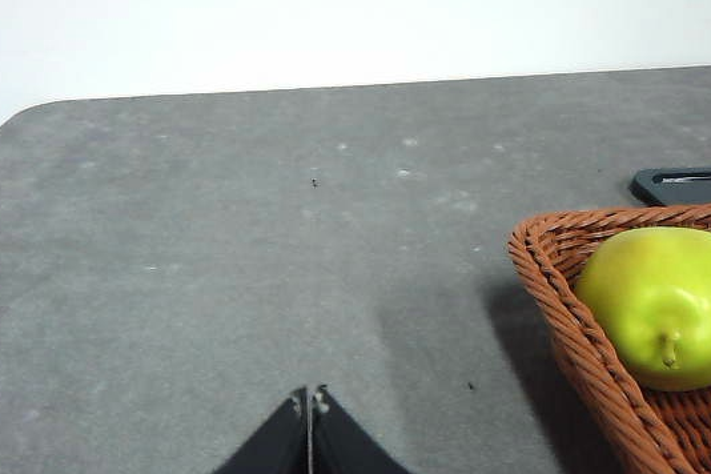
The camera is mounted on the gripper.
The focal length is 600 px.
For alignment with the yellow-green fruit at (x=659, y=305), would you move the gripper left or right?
right
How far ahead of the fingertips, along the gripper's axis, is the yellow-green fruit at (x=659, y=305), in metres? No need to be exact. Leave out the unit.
0.10
